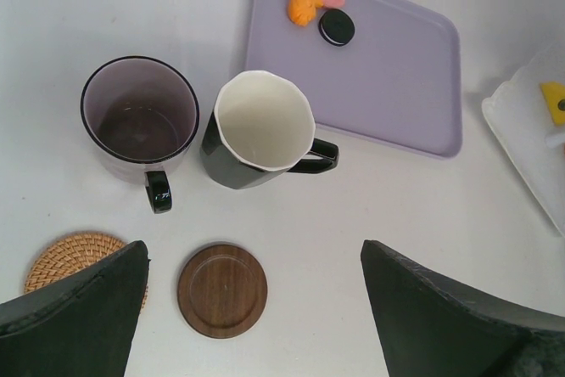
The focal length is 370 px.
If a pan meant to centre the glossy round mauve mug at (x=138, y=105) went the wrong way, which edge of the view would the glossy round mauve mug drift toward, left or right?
left
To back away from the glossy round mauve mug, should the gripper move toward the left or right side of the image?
right
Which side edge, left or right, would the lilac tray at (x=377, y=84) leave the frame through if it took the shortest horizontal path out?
right
